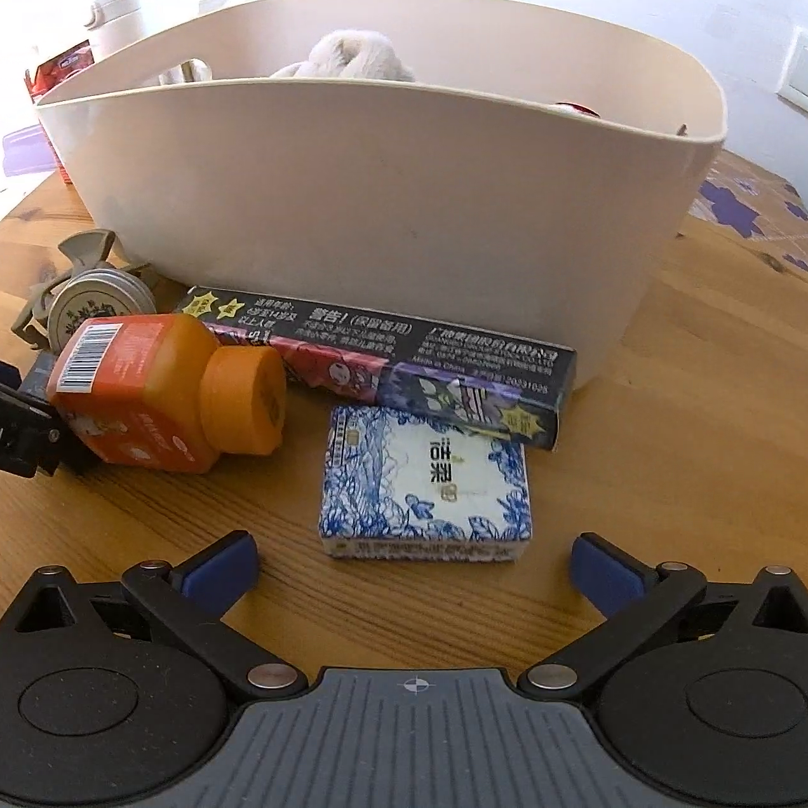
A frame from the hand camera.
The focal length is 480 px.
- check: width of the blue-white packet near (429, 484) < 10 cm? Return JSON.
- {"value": true}
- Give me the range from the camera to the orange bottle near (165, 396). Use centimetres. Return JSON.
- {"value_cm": 12.6}
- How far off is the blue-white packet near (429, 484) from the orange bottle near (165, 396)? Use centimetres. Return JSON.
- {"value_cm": 8.1}
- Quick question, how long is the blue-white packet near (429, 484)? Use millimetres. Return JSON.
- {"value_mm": 59}
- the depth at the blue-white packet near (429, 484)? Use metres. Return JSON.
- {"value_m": 0.133}
